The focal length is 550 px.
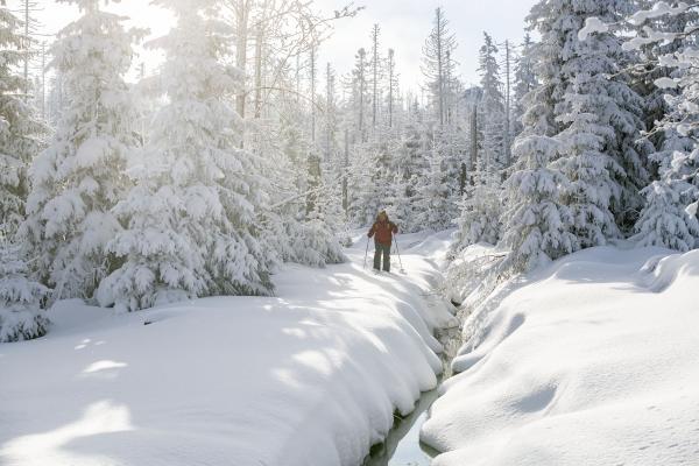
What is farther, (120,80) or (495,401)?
(120,80)

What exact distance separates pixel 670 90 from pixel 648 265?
31.8 feet

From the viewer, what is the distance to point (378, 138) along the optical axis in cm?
4938

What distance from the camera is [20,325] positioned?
9352 millimetres

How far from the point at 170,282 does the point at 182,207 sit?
4.99 ft

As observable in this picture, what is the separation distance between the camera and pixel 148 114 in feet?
40.6

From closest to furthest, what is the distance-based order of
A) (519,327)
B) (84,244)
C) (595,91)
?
(519,327), (84,244), (595,91)

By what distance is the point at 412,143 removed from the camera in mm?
45719

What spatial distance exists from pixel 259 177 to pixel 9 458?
9381 mm

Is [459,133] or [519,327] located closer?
[519,327]

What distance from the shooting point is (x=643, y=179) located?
18125 mm

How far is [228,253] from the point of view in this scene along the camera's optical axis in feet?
38.8

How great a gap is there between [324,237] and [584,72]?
987 cm

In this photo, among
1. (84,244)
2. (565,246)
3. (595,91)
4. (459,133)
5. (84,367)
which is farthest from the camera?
(459,133)

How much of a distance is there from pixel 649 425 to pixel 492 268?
1088 cm

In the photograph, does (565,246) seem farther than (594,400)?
Yes

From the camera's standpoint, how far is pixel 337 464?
18.9 ft

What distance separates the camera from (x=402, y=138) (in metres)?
45.4

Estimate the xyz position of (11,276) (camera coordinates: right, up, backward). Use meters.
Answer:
(-5.92, -0.76, -9.59)

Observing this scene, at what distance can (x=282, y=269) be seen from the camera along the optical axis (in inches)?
589

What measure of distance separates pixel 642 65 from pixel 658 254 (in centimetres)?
983

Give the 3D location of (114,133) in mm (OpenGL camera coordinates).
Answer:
(-5363, 2276, -12516)

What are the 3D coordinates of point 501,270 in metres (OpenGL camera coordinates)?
(4.07, -1.01, -14.68)
